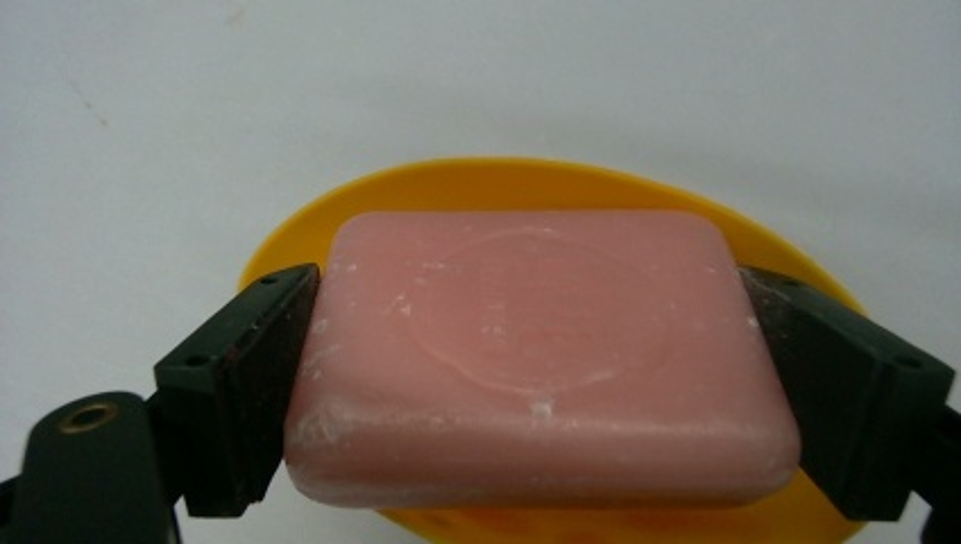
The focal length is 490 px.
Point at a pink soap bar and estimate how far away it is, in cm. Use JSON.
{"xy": [538, 368], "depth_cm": 7.1}
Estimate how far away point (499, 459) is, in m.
0.066
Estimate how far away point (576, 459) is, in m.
0.065
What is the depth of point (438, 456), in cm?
6.6
